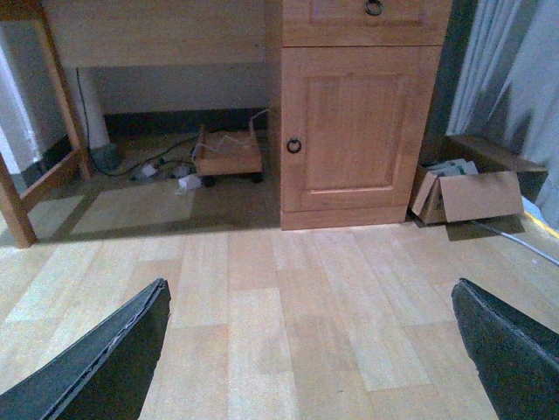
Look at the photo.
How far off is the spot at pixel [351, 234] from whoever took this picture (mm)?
1064
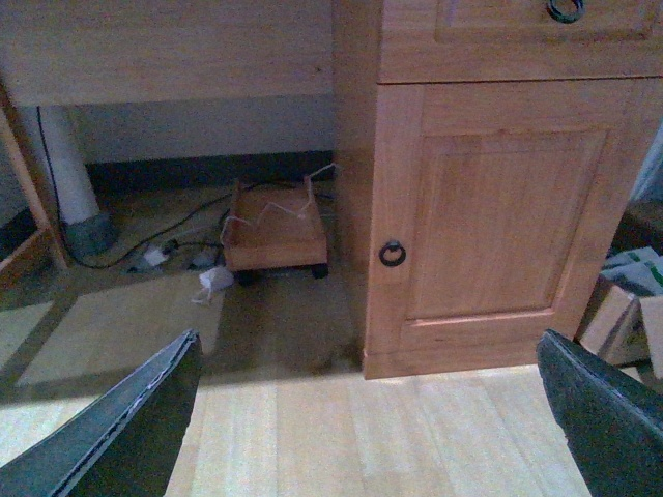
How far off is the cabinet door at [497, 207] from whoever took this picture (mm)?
614
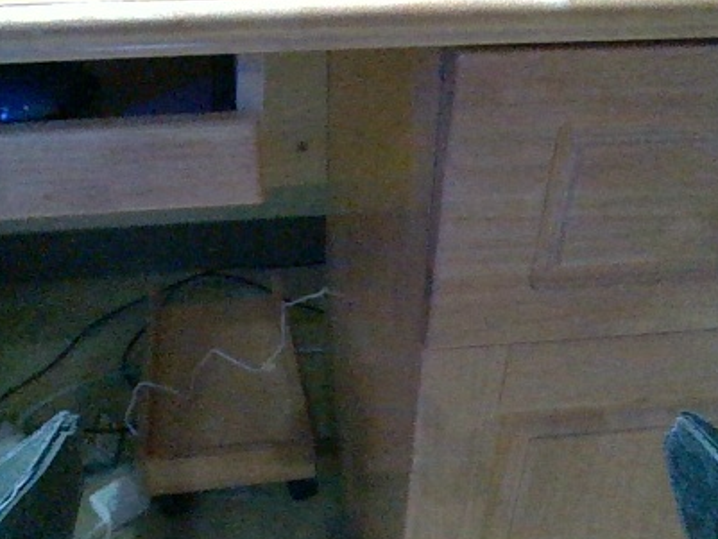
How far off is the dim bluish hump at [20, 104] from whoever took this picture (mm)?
359
